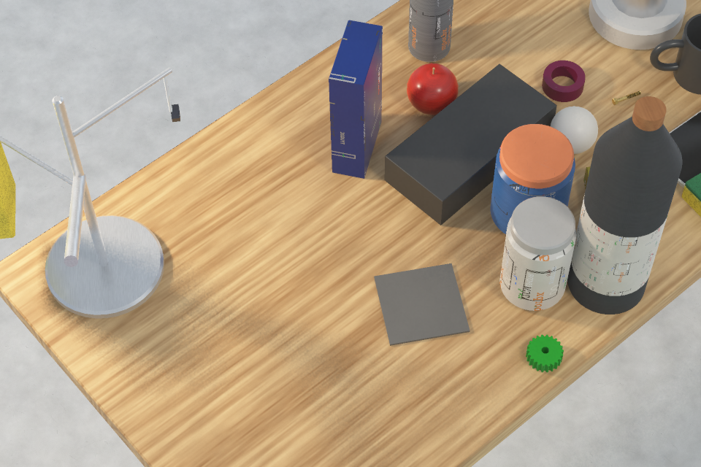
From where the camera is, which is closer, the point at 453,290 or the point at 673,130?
the point at 453,290

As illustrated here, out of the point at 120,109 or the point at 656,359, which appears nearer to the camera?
the point at 656,359

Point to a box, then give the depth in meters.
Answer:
(355, 98), 1.599 meters

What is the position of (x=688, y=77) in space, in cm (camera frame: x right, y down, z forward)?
(41.3, -19.1, 177.2)

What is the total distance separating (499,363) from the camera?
5.186ft

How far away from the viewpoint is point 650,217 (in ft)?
4.786

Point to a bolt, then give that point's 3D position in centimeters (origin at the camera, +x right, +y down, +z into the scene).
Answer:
[625, 98], at (33.7, -16.6, 177.7)

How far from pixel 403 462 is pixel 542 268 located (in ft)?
0.828

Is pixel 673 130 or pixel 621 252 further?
pixel 673 130

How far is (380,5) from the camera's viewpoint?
287.8 cm

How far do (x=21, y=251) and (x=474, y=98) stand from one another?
0.559 metres

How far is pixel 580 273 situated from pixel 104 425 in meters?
1.059

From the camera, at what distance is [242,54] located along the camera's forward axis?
2.811 meters

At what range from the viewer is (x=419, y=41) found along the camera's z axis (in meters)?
1.788

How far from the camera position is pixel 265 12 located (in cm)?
287.2

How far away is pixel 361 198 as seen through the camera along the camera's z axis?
1705mm

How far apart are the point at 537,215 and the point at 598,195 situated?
0.306ft

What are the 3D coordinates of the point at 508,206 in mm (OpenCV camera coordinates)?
(177, -31, 1621)

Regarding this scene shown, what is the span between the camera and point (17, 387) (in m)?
2.412
